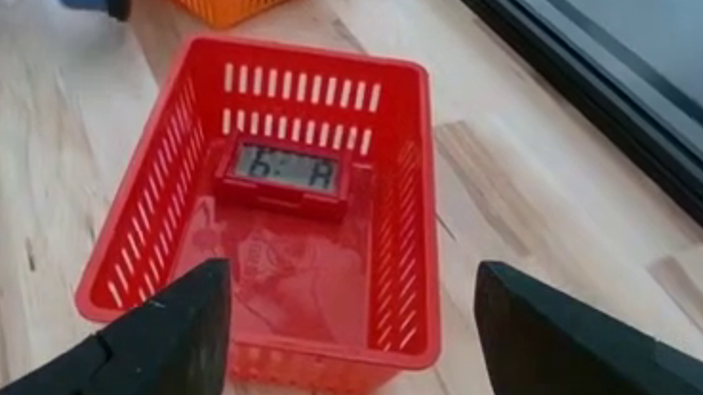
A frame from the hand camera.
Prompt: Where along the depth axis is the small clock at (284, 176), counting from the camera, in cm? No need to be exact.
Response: Around 29 cm

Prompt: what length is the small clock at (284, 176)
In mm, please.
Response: Around 61 mm

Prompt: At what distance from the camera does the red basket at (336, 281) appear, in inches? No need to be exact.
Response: Around 11 in

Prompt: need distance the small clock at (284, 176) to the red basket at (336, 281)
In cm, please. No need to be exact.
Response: Around 6 cm

